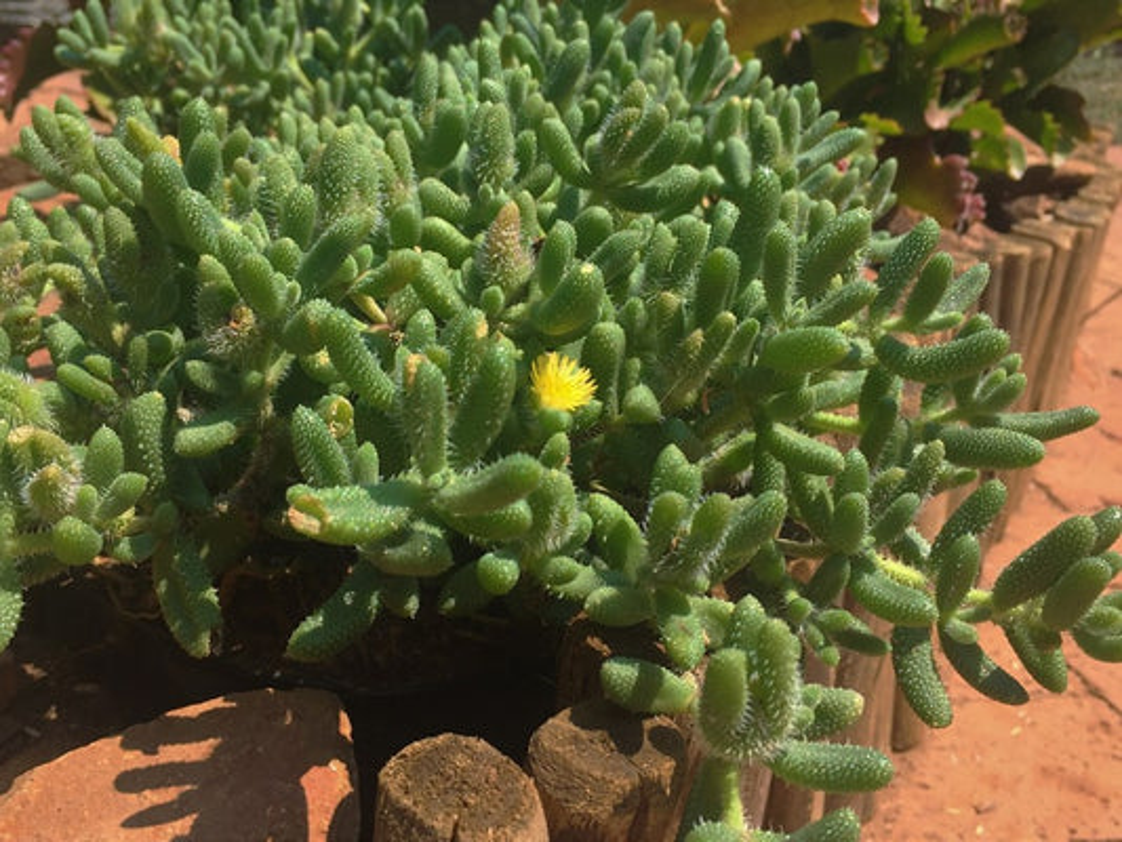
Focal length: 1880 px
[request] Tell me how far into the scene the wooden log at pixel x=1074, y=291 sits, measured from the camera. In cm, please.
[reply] It's 108.2 centimetres away.
